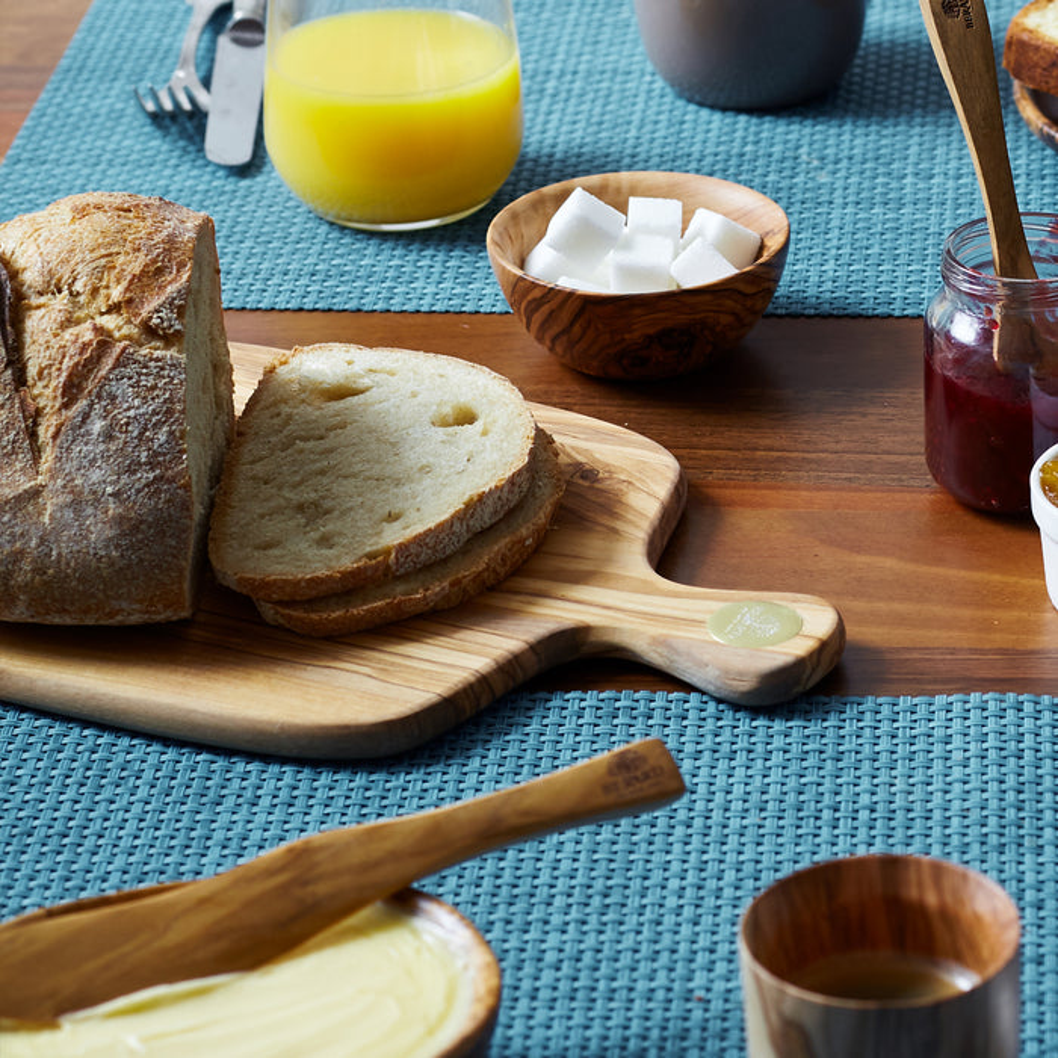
> How wide is the olive wood bowl at column 640, row 315 where the fingers would close on it?
(A) 0.209 meters
(B) 0.102 meters
(B) 0.102 meters
> Can the hand, opened 0.15 meters, get around the wooden cup?
(A) Yes
(B) No
(A) Yes
> Give me the depth of the orange juice.
(A) 3.757 meters
(B) 0.967 meters
(C) 1.520 meters
(D) 2.389 meters
(B) 0.967 meters
> dist the wooden cup at column 884, row 937 to the orange juice at column 392, row 114?
(A) 0.886 meters
(B) 0.477 meters
(B) 0.477 meters
